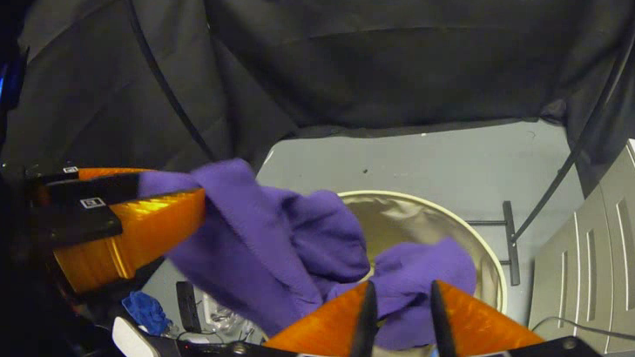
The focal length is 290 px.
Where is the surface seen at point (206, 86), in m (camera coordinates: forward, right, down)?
(1.013, -0.473, -0.390)

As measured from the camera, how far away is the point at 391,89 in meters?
0.945

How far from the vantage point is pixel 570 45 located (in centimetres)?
56.4

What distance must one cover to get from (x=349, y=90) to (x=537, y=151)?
80.9 cm

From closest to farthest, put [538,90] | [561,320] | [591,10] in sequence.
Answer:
[561,320] < [591,10] < [538,90]

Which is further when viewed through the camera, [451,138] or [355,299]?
[451,138]

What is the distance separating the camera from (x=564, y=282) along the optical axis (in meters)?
0.363

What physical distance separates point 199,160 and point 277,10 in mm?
715

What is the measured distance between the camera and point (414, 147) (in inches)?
40.86

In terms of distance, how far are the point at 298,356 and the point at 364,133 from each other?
113.0 centimetres

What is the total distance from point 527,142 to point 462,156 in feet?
1.015

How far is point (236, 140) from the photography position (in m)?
1.205

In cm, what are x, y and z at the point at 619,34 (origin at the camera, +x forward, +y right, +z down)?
(37.3, 93.6, -54.5)

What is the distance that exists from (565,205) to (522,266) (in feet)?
1.102

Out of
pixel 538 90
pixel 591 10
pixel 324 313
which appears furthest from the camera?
pixel 538 90

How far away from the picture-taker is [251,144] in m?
1.223

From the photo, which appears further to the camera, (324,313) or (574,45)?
(574,45)

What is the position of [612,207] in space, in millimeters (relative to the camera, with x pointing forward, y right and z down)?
(256, 454, 70)

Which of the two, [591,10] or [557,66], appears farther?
[557,66]

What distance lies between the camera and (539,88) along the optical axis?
2.541 feet

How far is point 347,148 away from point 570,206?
91.4 cm

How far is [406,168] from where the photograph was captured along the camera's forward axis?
1001 mm

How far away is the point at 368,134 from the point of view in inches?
44.95
